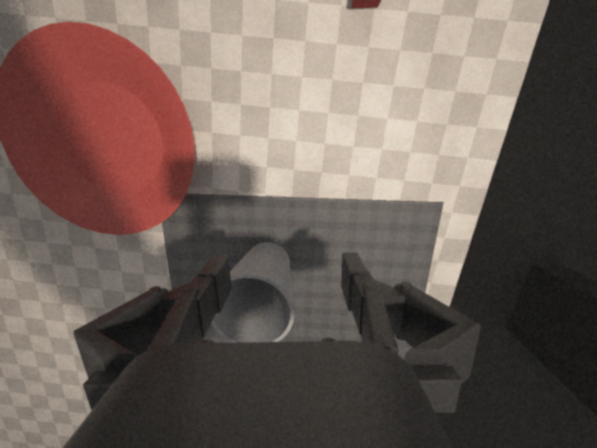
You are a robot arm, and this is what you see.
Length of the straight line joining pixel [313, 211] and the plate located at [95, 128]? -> 0.231 m
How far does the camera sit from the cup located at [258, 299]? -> 0.271 m
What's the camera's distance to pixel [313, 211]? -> 0.275 m
